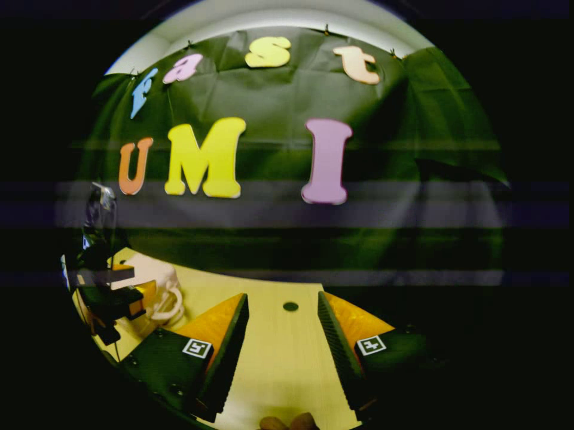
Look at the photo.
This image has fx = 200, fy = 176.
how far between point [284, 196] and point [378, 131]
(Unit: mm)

~479 mm

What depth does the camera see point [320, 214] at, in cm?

~69.9 cm

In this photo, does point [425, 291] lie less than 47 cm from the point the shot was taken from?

no

